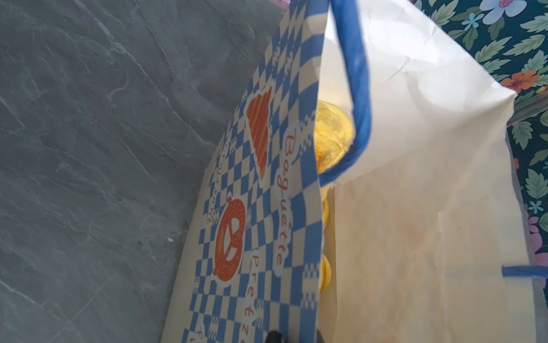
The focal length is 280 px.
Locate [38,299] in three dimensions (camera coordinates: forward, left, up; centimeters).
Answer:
(26.7, 21.0, -10.9)

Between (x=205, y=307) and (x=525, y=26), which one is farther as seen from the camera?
(x=525, y=26)

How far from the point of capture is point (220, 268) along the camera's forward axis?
15.7 cm

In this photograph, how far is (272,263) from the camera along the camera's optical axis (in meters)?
0.096

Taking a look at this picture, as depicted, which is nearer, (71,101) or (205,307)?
(205,307)

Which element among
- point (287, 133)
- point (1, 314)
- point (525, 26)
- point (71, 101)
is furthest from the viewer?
point (525, 26)

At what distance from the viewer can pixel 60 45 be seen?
35.1 cm

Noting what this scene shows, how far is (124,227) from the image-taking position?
12.25 inches

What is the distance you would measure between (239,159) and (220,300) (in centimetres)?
7.2

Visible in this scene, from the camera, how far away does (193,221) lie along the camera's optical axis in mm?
304

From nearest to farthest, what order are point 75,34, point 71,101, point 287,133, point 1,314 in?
point 287,133
point 1,314
point 71,101
point 75,34

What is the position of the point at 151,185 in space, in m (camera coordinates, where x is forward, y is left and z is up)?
(0.335, 0.138, -0.016)

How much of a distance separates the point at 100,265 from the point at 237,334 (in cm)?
23.8

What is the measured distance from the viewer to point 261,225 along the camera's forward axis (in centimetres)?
11.2

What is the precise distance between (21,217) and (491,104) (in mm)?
405

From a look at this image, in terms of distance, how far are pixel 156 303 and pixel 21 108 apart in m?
0.233

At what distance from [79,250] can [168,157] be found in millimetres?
125

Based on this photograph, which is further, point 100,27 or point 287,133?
point 100,27

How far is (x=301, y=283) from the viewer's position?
7.6cm

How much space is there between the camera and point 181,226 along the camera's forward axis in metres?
0.331

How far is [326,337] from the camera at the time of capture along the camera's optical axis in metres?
0.287

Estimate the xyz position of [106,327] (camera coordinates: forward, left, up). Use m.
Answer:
(0.276, 0.159, -0.140)

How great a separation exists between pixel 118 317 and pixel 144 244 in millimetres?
68
